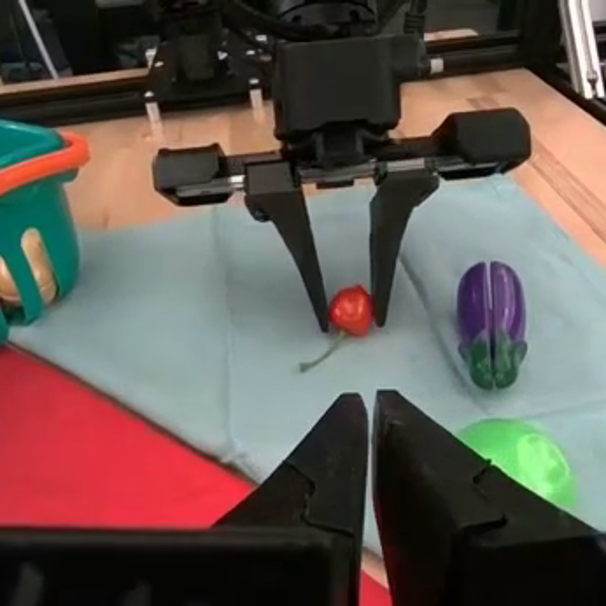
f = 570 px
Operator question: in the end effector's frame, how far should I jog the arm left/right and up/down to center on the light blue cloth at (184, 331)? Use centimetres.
In the gripper frame, pointing the fingers straight at the light blue cloth at (184, 331) calls for a shift of 8.3 cm left and 5.6 cm down.
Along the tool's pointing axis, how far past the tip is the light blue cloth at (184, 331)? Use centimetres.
In the gripper's forward direction, the gap from the tips to the light blue cloth at (184, 331) measures 19.4 cm.
